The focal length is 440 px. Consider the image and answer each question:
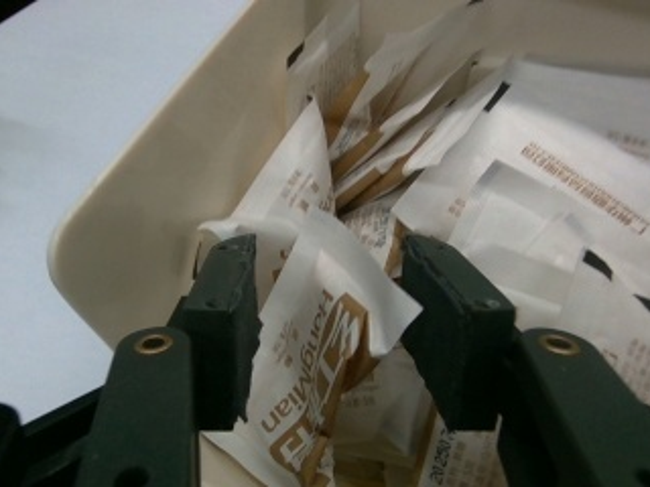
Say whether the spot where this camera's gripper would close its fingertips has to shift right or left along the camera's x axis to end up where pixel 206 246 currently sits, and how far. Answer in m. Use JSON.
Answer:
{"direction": "left", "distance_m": 0.030}

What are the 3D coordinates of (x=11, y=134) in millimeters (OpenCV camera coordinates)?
(-213, -74, 283)

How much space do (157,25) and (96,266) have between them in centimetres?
35.1

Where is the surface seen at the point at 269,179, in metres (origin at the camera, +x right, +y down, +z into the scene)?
(-0.016, -0.018, 0.125)

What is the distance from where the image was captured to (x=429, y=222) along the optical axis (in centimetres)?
12.0

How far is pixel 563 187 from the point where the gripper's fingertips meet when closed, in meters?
0.066

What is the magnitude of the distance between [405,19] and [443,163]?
5.7 cm

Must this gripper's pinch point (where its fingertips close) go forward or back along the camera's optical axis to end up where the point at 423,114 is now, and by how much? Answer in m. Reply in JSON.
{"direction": "forward", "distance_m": 0.024}

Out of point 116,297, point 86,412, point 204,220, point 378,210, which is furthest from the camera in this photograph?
point 378,210

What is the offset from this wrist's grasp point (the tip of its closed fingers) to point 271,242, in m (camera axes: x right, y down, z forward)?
(-0.015, -0.009, 0.006)

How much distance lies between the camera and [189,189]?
10.3 cm

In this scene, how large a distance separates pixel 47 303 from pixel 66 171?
9.5 centimetres

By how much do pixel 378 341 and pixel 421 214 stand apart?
0.052 meters

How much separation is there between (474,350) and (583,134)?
83mm

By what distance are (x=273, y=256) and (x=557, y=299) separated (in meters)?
0.067

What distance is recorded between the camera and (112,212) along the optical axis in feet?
0.269

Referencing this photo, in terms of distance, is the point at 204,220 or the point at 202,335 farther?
the point at 204,220

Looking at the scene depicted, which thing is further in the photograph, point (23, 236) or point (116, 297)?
point (23, 236)

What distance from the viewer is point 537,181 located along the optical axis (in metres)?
0.116

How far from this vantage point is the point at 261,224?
4.69 inches

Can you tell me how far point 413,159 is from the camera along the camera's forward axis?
0.127 m

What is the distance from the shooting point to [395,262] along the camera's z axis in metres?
0.118

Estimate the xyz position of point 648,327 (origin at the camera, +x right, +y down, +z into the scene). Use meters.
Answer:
(0.071, 0.019, 0.102)

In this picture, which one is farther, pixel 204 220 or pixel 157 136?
pixel 204 220

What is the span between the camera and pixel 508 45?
0.142 m

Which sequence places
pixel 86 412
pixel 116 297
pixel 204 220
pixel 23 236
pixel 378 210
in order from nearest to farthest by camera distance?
pixel 86 412, pixel 116 297, pixel 204 220, pixel 378 210, pixel 23 236

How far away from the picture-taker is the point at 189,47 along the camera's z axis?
1.091 ft
